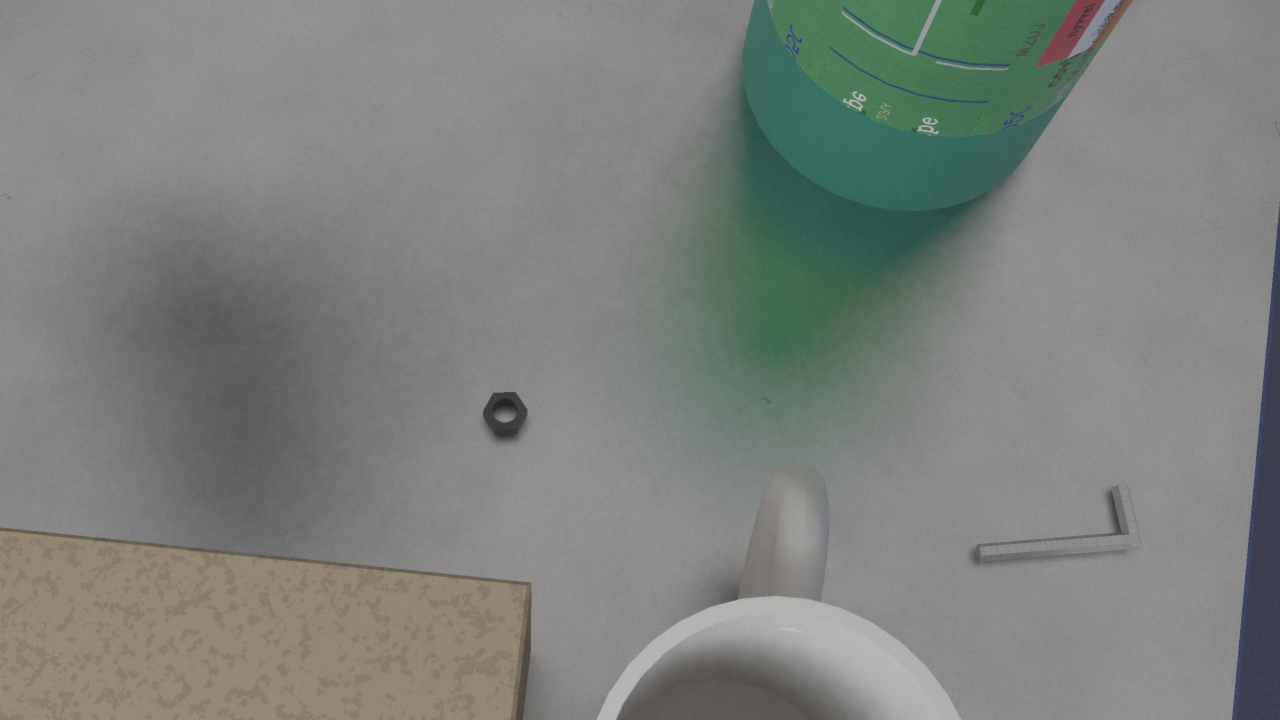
The mug at (779,638) — depth in cm? Round it.
Around 27 cm.
Find the distance between the point at (1094,22) and the camera. Answer in cm. Round it.
Around 31 cm.
From this vantage point, how far off is the hex key at (1072,542) in cm? Round it.
Around 34 cm.
How much distance separates the camera from the nut at (501,401) in cm? Round it.
Around 34 cm.
Let me know whether the point at (414,612) is farther from the camera than 20 cm. (yes/no)
Yes.
The point at (644,161) vs the point at (721,670): how much deeper into the scene is the first in cm? Round it.
Around 7 cm.
Between the point at (967,69) and the point at (836,159), which is nearer the lens?
The point at (967,69).
Give me the range from the camera to the point at (1028,135). Answer in cm. Round it.
Around 35 cm.
